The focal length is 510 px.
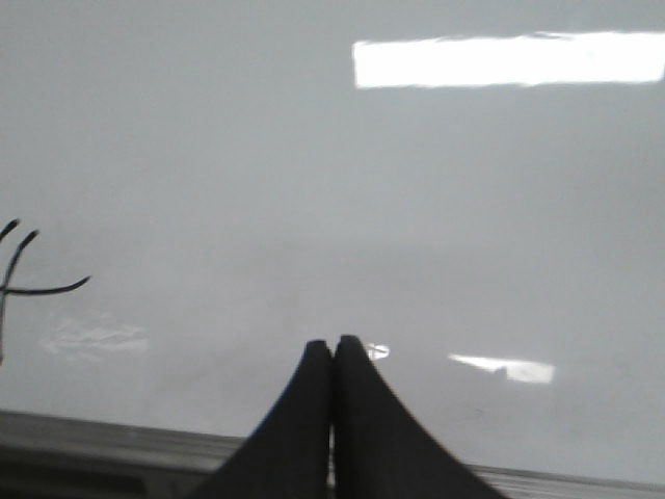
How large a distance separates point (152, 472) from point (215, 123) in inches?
7.79

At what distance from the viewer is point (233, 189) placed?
0.967ft

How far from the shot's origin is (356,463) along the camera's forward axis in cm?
6.9

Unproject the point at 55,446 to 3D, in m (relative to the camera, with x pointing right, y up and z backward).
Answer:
(-0.157, -0.116, -0.287)

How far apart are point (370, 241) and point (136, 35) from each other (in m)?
0.193

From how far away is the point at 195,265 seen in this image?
295 millimetres

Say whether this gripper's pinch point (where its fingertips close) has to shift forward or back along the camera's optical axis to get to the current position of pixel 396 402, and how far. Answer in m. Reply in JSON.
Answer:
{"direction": "back", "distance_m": 0.031}

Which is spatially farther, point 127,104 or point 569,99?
point 127,104

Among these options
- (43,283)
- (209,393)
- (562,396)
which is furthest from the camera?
(43,283)

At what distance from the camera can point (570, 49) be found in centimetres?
26.4

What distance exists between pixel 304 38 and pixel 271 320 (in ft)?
0.529

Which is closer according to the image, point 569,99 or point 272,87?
point 569,99

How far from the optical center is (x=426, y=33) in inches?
10.97

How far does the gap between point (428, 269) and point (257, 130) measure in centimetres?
12.6

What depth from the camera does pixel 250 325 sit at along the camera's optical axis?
0.934ft

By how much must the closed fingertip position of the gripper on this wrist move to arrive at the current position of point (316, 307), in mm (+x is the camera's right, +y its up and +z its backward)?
(-12, -6, -162)

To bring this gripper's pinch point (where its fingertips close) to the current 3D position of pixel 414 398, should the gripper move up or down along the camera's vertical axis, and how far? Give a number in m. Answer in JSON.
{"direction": "down", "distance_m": 0.051}

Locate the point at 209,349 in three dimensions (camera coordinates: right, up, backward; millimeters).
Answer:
(-72, -63, -287)

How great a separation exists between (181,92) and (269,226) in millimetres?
99

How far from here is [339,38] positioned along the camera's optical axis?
0.288 meters

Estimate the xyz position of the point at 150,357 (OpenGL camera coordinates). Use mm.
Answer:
(-107, -68, -293)

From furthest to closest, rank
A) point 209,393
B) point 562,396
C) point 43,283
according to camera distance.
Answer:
point 43,283
point 209,393
point 562,396

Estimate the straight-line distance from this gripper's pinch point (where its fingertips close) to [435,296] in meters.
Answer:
0.158

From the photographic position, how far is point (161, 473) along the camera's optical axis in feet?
0.909

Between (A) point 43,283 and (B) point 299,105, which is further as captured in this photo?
(A) point 43,283

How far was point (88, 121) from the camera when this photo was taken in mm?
318
